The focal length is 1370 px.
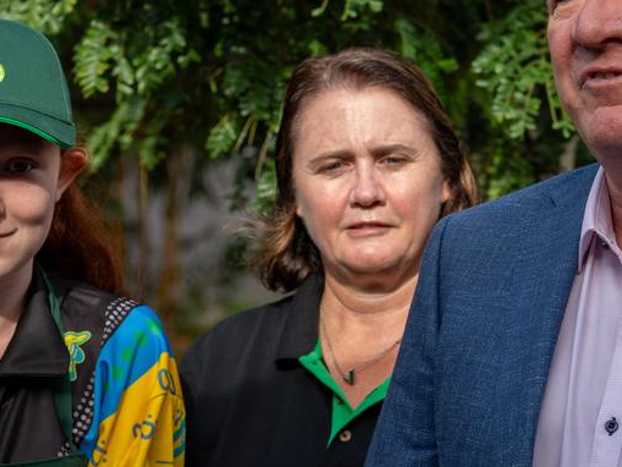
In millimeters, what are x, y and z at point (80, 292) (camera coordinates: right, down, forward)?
(-466, 120, 2837)

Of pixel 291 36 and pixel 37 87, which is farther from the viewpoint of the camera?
pixel 291 36

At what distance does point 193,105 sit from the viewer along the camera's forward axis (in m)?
4.20

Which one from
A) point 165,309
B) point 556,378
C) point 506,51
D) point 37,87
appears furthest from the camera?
point 165,309

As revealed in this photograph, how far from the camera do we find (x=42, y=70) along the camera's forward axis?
274 cm

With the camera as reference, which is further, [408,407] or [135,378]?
[135,378]

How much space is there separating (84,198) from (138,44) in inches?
37.8

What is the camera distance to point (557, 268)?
219 cm

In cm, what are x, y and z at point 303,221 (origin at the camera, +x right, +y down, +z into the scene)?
(-2, -3, 337)

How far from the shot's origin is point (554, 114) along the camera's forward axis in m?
3.75

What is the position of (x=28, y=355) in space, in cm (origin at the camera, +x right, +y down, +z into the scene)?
(-53, 23, 264)

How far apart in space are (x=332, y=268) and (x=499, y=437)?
113 cm

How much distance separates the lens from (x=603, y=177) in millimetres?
2262

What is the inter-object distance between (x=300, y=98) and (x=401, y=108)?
263 millimetres

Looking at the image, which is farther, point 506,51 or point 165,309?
point 165,309

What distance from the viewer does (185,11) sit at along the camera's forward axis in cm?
388

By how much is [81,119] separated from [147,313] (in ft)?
8.32

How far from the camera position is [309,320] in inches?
125

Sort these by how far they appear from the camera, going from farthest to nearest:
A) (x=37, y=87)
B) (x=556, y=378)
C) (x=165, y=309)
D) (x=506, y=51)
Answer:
(x=165, y=309) > (x=506, y=51) > (x=37, y=87) > (x=556, y=378)

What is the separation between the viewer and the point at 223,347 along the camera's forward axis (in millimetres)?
3180

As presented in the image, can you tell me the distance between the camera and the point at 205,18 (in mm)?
3841

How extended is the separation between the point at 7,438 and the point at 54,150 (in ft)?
1.84

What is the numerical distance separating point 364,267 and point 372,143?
0.95 ft
